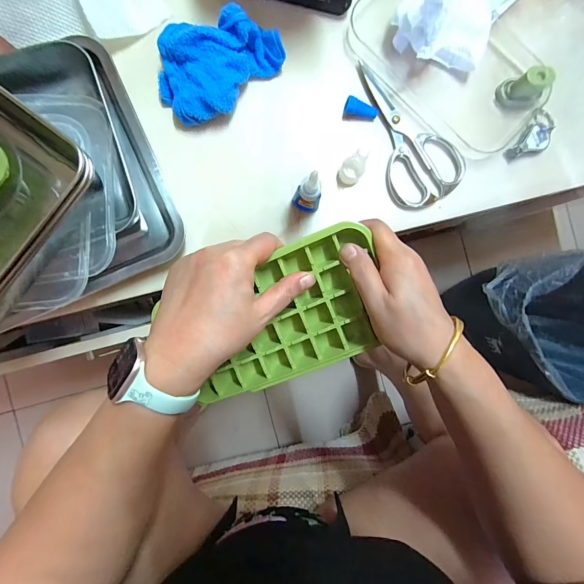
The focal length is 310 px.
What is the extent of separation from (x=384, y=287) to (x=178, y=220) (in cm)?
23.2

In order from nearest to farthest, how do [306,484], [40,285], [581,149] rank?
1. [40,285]
2. [581,149]
3. [306,484]

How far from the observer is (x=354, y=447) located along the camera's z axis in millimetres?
669

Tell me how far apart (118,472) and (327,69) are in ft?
1.513

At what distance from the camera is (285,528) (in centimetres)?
37.1

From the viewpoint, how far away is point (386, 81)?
0.381m

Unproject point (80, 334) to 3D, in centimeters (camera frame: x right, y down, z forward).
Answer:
(-36.5, 7.2, 53.6)

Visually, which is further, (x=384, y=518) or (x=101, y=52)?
(x=384, y=518)

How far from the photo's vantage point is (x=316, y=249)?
0.293 meters

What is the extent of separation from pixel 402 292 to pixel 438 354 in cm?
5.6

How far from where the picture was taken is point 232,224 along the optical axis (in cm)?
37.0

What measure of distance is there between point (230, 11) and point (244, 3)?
74mm

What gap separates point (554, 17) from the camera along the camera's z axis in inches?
15.40

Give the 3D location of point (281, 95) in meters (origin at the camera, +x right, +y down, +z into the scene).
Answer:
(-0.013, -0.238, 0.378)

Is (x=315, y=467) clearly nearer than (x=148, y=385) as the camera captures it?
No

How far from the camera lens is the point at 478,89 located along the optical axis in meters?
0.388

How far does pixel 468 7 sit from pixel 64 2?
1.450ft

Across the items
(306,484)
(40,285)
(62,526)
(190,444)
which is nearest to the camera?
(62,526)

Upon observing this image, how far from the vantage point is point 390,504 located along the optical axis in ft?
1.301

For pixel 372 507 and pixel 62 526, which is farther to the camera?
pixel 372 507

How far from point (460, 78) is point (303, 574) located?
593 millimetres

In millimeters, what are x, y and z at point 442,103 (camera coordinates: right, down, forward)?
(187, -234, 390)

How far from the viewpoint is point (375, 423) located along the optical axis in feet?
2.212
